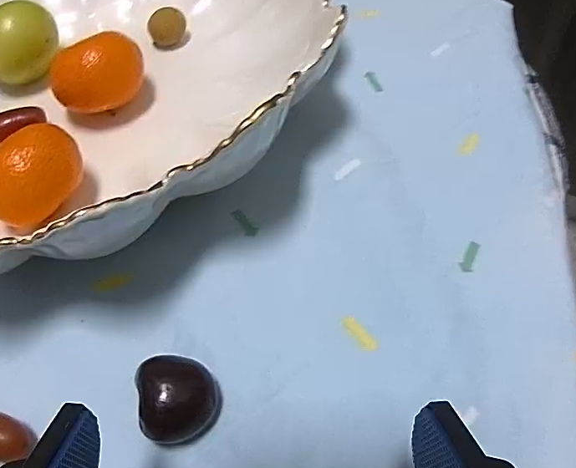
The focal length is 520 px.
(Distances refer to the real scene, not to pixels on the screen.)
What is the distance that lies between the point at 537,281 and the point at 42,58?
26.8 centimetres

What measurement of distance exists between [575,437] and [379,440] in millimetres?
75

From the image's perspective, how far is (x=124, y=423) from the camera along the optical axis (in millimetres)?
168

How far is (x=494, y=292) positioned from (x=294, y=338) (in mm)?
81

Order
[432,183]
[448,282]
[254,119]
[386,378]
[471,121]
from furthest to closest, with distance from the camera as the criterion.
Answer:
[471,121] > [432,183] > [448,282] > [386,378] > [254,119]

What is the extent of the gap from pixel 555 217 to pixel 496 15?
0.161 metres

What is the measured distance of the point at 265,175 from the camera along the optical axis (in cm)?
23.1

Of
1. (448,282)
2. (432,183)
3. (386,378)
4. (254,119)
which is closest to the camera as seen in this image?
(254,119)

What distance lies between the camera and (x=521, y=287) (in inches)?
7.60

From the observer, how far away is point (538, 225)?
0.684ft

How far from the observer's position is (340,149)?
0.239m

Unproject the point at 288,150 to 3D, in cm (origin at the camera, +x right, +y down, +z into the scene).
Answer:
(0.0, -3.9, 24.0)

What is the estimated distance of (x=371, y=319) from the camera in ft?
0.623

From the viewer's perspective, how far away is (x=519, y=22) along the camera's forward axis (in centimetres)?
52.2

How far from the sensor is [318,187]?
0.226 meters

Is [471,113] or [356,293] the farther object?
[471,113]

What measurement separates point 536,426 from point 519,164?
124mm

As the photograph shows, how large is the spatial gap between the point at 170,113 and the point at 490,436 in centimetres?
20.5

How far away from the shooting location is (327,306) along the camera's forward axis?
194mm

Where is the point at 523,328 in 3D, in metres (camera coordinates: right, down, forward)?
(0.092, 0.035, 0.183)

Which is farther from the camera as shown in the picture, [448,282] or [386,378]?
[448,282]

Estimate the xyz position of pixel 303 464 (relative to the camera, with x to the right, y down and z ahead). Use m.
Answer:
(0.006, 0.076, 0.160)

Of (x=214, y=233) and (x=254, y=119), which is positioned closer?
(x=254, y=119)
